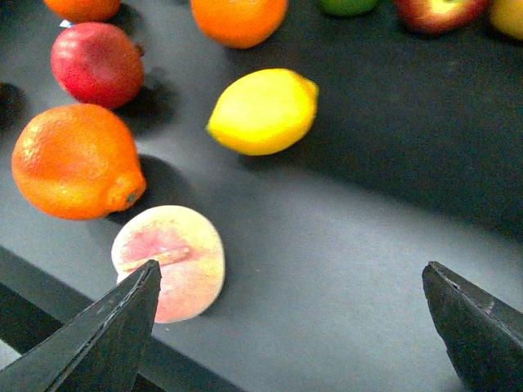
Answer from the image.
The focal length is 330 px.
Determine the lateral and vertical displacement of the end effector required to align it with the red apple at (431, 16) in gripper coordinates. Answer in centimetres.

13.5 centimetres to the right, then 6.8 centimetres up

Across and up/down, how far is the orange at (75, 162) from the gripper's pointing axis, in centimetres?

13.9 centimetres to the left, then 2.1 centimetres down

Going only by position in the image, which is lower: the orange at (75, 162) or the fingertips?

the fingertips

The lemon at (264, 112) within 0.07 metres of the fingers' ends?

no

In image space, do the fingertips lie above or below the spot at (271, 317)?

above

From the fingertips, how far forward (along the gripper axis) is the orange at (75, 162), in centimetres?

roughly 13.2 centimetres

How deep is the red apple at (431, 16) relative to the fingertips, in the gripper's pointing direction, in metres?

roughly 0.240 metres

